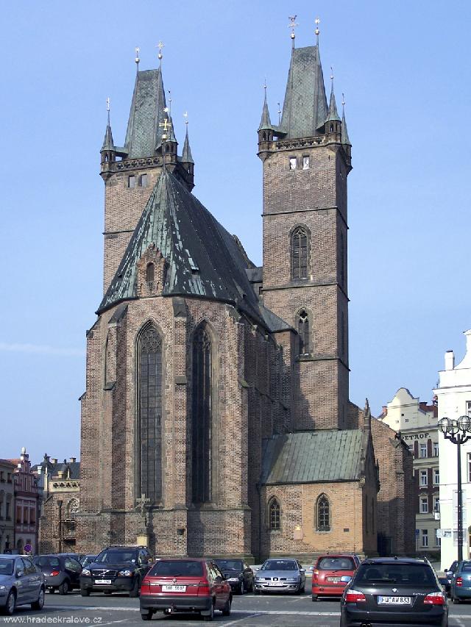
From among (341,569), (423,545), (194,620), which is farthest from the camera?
(423,545)

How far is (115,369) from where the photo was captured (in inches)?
2024

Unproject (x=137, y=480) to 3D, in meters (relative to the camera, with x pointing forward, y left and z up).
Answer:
(50.06, 4.67, -7.95)

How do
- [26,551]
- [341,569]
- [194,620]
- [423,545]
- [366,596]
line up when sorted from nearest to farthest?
[366,596] → [194,620] → [341,569] → [26,551] → [423,545]

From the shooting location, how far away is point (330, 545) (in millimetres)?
51719

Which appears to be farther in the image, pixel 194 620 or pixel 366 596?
pixel 194 620

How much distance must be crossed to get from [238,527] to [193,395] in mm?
6642

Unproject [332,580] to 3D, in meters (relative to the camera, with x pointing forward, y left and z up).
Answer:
(29.56, -2.72, -7.51)

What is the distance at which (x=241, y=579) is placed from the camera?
33.0 m

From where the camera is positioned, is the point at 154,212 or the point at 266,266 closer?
the point at 154,212

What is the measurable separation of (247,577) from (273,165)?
36.8 m

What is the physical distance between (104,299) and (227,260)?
9487 mm

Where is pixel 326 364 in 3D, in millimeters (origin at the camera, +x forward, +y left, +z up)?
(63219, -5461, -3095)

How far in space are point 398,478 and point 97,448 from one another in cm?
1939

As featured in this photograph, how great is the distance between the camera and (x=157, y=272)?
169ft

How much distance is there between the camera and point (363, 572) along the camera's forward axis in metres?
16.9

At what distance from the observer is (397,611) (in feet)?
53.4

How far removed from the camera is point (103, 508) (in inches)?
1977

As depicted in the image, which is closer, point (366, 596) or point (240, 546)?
point (366, 596)

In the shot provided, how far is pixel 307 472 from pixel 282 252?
1646cm

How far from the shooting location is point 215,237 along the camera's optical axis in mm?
61375

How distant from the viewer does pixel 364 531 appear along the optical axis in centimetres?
5206

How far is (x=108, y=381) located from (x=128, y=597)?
2124 centimetres
